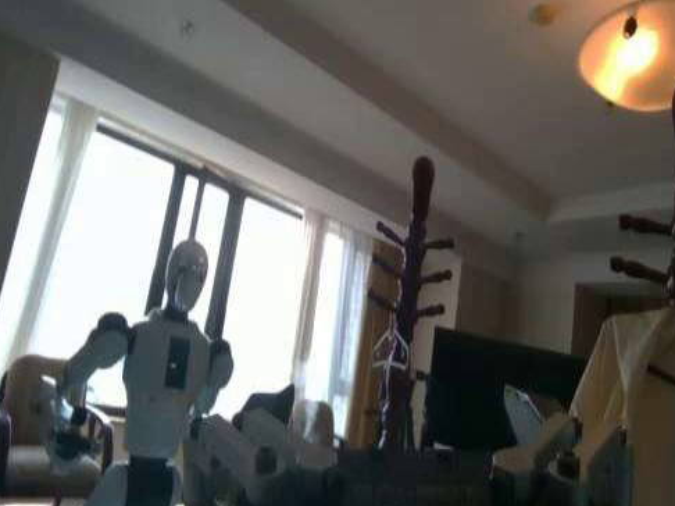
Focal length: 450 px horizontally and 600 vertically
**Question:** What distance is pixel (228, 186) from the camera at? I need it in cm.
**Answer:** 486.0 centimetres

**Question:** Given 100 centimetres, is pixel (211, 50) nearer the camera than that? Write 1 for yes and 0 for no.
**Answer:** 0

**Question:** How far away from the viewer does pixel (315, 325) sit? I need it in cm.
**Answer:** 517.5 centimetres

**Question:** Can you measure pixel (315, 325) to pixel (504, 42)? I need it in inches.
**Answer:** 129.8 inches

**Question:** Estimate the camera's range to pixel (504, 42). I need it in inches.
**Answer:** 98.8 inches

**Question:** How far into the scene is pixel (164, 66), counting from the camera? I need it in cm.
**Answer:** 328.7 centimetres

